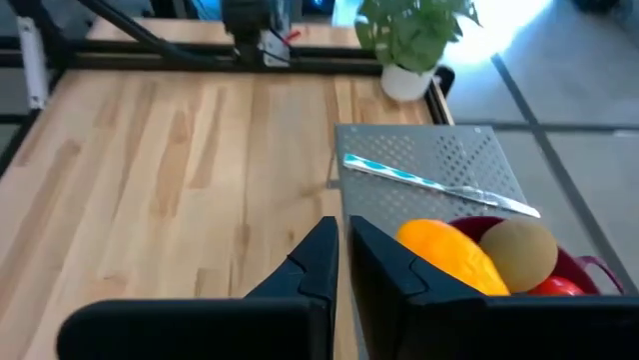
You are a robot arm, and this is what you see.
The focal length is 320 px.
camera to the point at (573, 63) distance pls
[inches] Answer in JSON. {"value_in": 89.0}
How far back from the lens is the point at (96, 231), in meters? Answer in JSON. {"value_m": 0.460}
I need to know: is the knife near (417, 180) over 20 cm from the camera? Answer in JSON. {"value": true}
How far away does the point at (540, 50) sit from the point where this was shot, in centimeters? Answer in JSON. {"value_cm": 233.1}
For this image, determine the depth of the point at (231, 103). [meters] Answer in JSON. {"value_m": 0.623}
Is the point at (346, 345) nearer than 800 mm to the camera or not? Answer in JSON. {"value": true}
